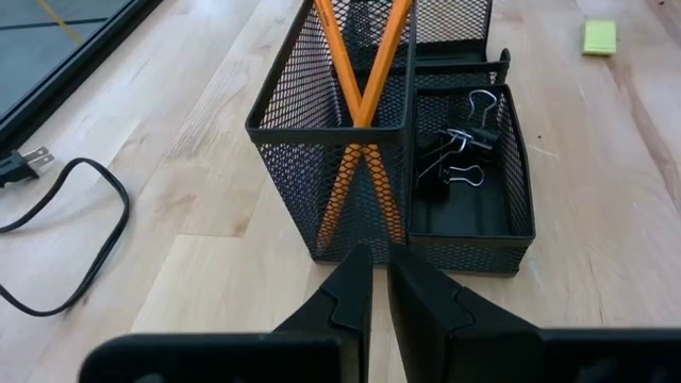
Robot, how far are your fingertips from the organizer @ (313, 113)?
Options: 0.155 m | 0.083 m
0.083 m
